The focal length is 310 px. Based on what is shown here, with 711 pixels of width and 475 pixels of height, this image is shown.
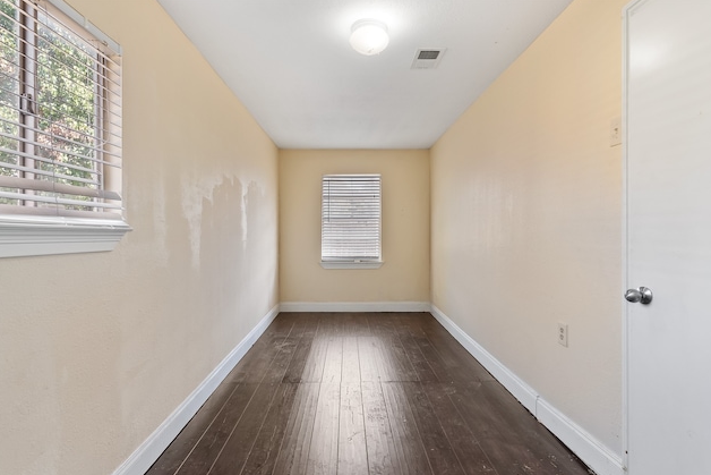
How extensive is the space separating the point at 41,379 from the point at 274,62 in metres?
2.12

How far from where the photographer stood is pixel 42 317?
1.03 m

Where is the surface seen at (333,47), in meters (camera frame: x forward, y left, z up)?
(2.00, 0.14, 1.22)

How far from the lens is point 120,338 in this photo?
1358 millimetres

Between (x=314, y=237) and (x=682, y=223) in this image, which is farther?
(x=314, y=237)

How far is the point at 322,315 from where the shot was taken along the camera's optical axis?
4309mm

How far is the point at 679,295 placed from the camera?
110cm

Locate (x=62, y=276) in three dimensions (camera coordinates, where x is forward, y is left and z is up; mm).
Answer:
(1104, 1036, -136)

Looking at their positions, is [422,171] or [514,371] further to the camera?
[422,171]

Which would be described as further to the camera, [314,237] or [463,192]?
[314,237]

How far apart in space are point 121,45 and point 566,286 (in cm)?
248

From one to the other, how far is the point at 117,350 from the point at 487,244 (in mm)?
2567

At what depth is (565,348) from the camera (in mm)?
1706

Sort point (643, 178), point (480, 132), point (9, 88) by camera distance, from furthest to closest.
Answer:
point (480, 132), point (643, 178), point (9, 88)

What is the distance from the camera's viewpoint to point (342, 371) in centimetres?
257

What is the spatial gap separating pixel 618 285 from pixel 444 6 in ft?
5.33

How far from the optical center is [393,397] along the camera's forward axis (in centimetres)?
217

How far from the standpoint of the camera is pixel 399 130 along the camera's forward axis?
368cm

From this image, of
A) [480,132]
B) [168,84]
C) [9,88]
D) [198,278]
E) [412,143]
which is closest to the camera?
[9,88]

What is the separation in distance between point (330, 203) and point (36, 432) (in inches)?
148

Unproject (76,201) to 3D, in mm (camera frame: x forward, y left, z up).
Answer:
(1149, 1027, 133)

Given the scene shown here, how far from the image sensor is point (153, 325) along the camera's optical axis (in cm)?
159

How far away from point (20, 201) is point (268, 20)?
4.80 feet
